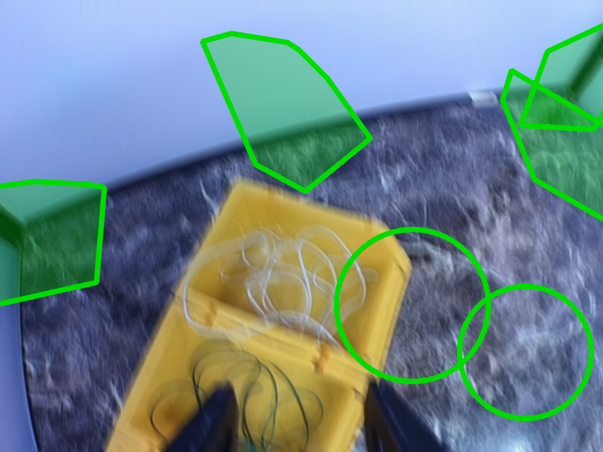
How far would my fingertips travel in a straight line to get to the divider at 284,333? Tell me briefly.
Something like 13.5 centimeters.
